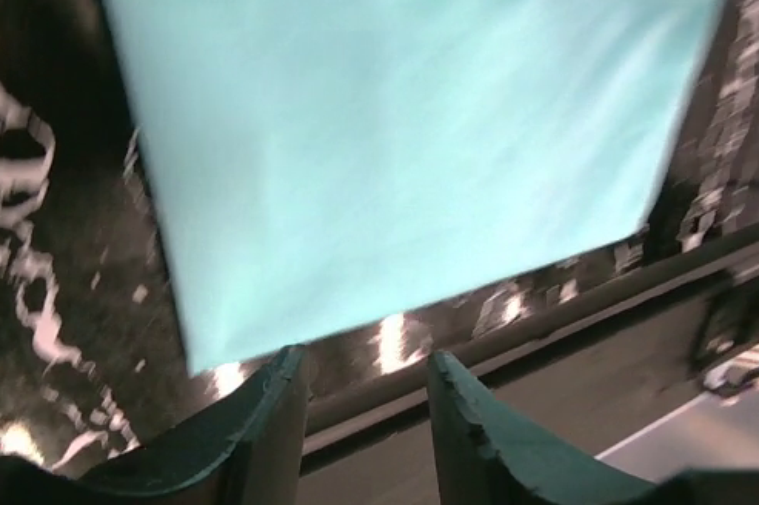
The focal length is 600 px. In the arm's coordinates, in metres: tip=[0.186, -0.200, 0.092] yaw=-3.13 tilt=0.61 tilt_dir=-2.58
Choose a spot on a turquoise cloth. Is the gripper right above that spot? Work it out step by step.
Turquoise cloth: at (401, 108)
Going straight down, the gripper lands at: (253, 234)
Gap right in the image ~ 0.056 m
Gap up in the image ~ 0.036 m
Image right, in the arm's axes = (cos(yaw), sin(yaw)) = (cos(-3.13), sin(-3.13)) = (-1.000, -0.012)
Image up, in the arm's axes = (-sin(yaw), cos(yaw)) = (0.012, -1.000)
Move = gap right * image right + gap up * image up = 0.056 * (-1.000, -0.012) + 0.036 * (0.012, -1.000) = (-0.056, -0.037) m
New position = tip + move = (0.186, -0.200) + (-0.056, -0.037) = (0.130, -0.237) m
Distance to move = sqrt((-0.056)**2 + (-0.037)**2) = 0.067 m
Lined up (within 0.02 m)? 0.067 >= 0.02, so no
